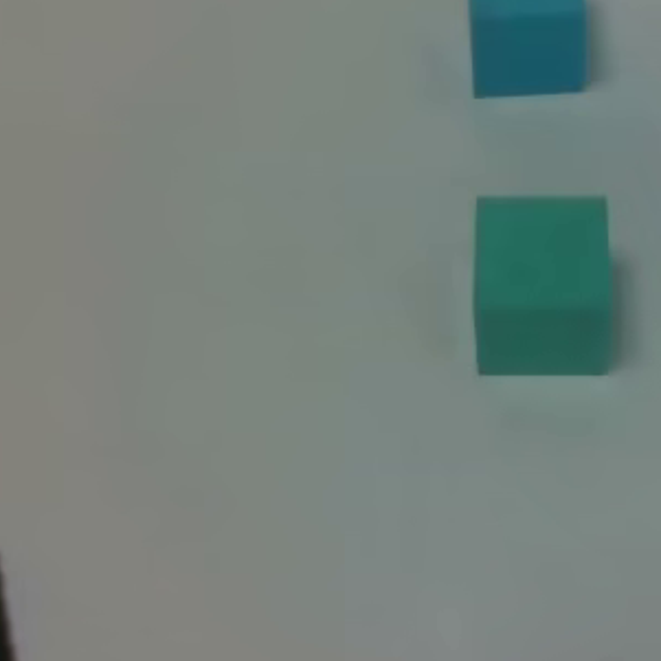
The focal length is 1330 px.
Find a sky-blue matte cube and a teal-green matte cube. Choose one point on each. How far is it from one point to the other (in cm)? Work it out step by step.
Sky-blue matte cube: at (523, 16), depth ≈ 45.6 cm
Teal-green matte cube: at (543, 282), depth ≈ 39.0 cm
Offset in the image plane ≈ 9.0 cm
Depth offset = 45.6 - 39.0 = 6.6 cm
Distance = sqrt(offset in the image plane^2 + depth offset^2) = sqrt(9.0^2 + 6.6^2) = 11.2 cm
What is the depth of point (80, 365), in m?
0.41
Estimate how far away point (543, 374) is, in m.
0.41
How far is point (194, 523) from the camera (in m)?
0.38
